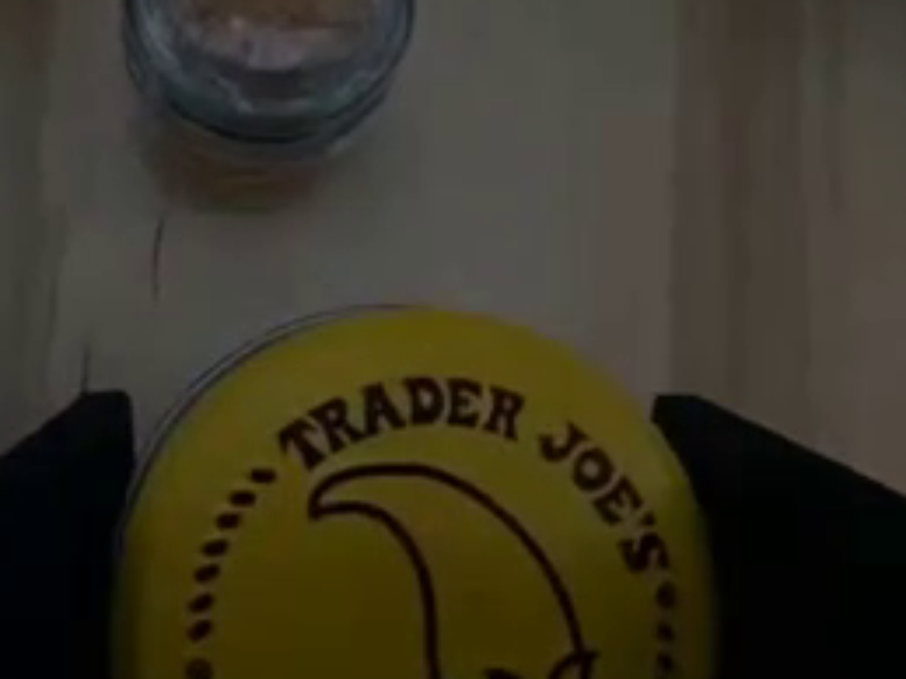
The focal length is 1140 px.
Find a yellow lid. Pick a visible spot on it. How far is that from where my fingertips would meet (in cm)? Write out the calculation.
Where the fingertips would meet: pixel (409, 441), depth ≈ 10.9 cm
Yellow lid: pixel (414, 593), depth ≈ 7.8 cm
Ahead = object depth - fingertip depth = 7.8 - 10.9 = -3.1 cm
Right of the fingertips ≈ -0.3 cm
Down from the fingertips ≈ 0.5 cm
Total distance = √(ahead² + right² + down²) = √((-3.1)² + (-0.3)² + 0.5²) = 3.2 cm
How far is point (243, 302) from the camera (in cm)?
19.5
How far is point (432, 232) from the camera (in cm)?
20.1
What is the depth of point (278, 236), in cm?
19.7
